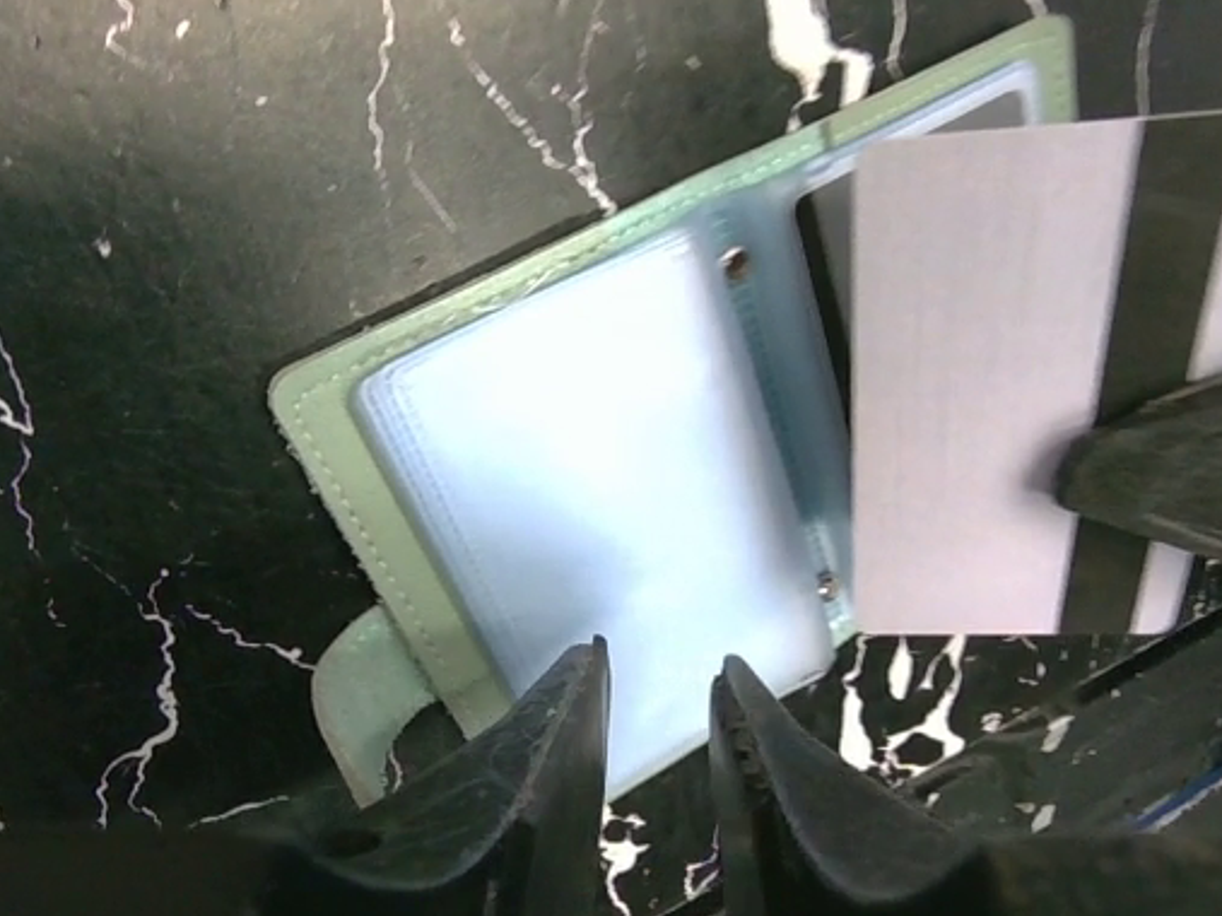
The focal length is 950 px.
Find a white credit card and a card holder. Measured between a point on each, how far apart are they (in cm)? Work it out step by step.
White credit card: pixel (974, 377), depth: about 13.5 cm
Card holder: pixel (567, 427), depth: about 15.4 cm
Gap in the image plane: about 6.1 cm
Depth gap = 15.4 - 13.5 = 1.9 cm
Distance = sqrt(gap in the image plane^2 + depth gap^2) = sqrt(6.1^2 + 1.9^2) = 6.4 cm
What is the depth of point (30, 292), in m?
0.120
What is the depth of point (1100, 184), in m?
0.118
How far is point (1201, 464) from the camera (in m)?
0.134
